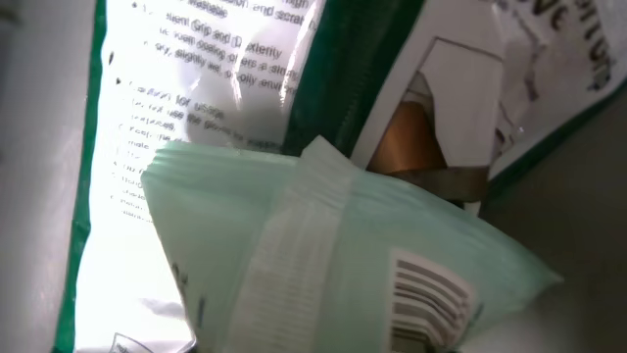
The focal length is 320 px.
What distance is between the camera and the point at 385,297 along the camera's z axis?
2.82 inches

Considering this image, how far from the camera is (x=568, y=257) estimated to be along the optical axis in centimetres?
12.0

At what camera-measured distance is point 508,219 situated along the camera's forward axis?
119 millimetres

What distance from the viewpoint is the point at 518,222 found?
0.119m
